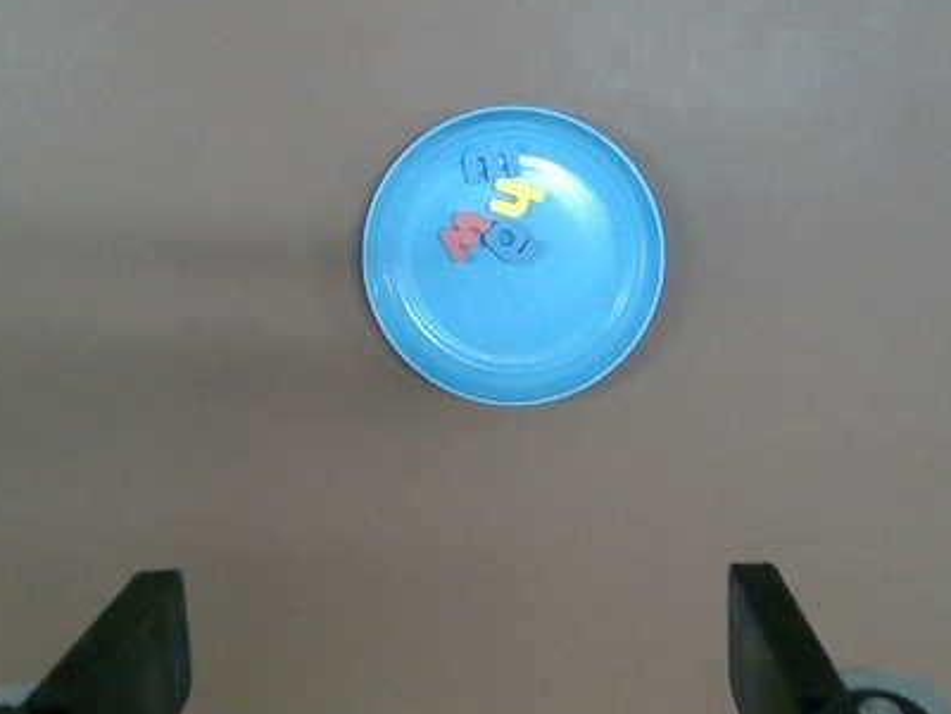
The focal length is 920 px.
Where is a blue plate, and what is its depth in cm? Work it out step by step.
Position in the image: (512, 239)
Edges: (364, 255), (664, 255)
Apparent size = 664 - 364 = 300 px
Real size: about 19.6 cm
Distance from the camera = focal length * real size / apparent size = 920 * 19.6 / 300 = 60.1 cm
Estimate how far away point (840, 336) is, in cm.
62.5
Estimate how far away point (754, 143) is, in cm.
61.2
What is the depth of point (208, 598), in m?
0.65
